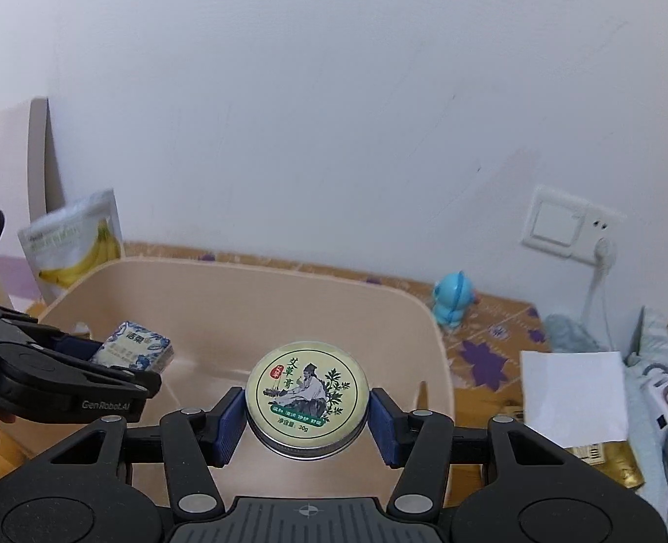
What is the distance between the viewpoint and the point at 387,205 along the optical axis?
0.491m

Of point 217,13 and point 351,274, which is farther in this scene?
point 351,274

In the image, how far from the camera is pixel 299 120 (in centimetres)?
44.9

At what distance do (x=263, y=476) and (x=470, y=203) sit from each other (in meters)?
0.411

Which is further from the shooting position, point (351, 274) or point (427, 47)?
point (351, 274)

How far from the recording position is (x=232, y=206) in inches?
20.66

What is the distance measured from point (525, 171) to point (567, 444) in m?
0.349

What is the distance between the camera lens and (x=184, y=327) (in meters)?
0.332

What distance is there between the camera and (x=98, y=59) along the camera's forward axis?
1.362ft

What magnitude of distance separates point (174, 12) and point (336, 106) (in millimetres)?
272

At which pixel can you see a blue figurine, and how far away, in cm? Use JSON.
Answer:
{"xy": [453, 298], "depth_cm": 42.3}

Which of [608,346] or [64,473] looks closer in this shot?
[64,473]

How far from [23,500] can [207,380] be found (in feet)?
1.018

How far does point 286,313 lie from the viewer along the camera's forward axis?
12.27 inches

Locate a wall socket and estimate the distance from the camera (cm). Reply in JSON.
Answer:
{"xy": [565, 229], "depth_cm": 45.2}

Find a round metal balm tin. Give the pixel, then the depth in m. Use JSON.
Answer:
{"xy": [307, 403], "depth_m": 0.127}

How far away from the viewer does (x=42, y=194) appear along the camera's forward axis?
1.631ft

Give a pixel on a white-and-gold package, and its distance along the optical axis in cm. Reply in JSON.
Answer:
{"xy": [576, 403], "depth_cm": 24.0}

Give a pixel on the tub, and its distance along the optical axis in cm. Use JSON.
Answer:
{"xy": [261, 281], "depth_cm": 30.1}

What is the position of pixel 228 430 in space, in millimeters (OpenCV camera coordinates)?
(-32, 48, 100)

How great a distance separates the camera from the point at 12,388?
0.303 feet

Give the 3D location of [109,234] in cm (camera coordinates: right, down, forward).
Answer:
(-26.8, -5.2, 38.0)
